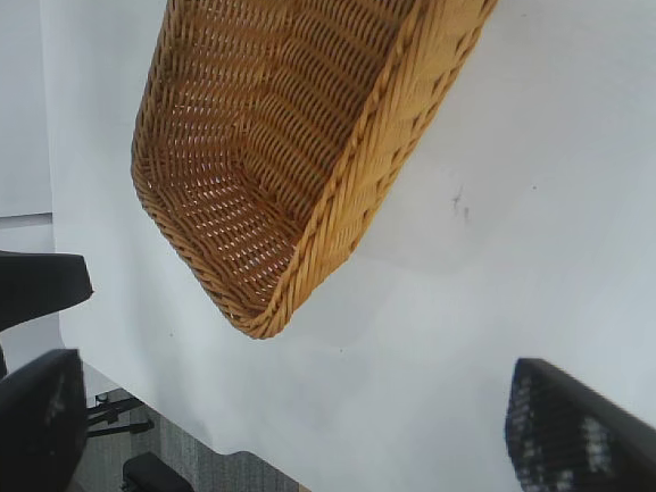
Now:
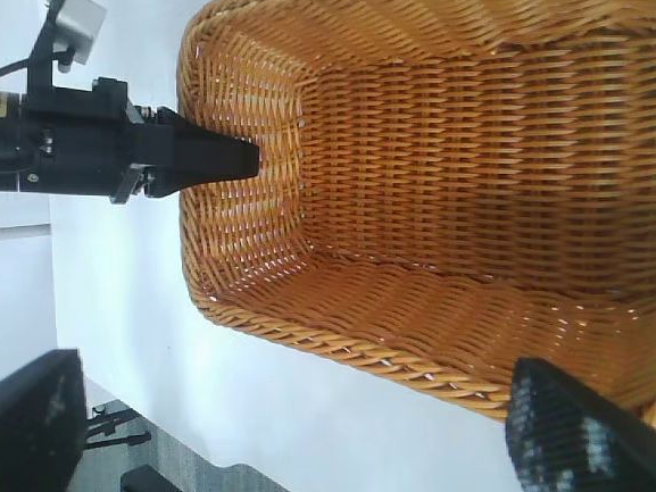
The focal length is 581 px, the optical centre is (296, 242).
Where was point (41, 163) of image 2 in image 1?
moved
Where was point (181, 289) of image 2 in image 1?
[182, 277]
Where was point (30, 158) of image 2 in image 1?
moved
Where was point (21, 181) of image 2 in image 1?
moved
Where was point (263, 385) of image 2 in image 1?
[263, 372]
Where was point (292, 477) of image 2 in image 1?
[292, 463]
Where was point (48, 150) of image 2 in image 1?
moved
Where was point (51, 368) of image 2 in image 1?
on the gripper
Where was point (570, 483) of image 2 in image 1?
on the gripper
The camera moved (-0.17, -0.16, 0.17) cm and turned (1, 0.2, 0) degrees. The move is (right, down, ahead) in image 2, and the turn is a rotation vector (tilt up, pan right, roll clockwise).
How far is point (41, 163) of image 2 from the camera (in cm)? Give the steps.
In image 1: it moved, so can't triangulate
Depth ≈ 29.7 cm
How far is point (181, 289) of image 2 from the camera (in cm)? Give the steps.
In image 1: (182, 277)
Lens distortion: small
With the camera's turn undone = (182, 277) rotated by (-1, -0.2, 0) degrees = (180, 287)
Parallax in y = 287 − 289 = -2 px, too small to triangulate
Depth ≈ 53.2 cm
